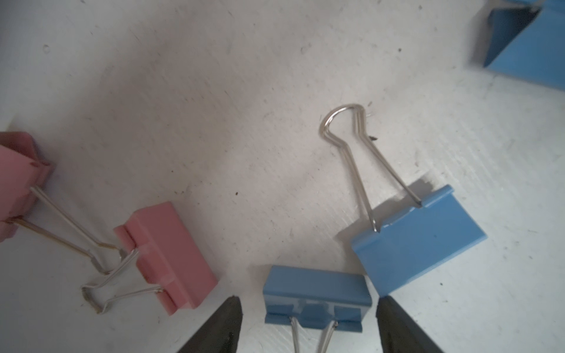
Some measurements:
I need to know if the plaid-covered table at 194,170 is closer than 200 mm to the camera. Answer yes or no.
This image doesn't seem to have a plaid-covered table in it.
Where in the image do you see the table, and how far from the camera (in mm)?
213,106, 98 mm
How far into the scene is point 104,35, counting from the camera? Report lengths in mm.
Around 97 mm.
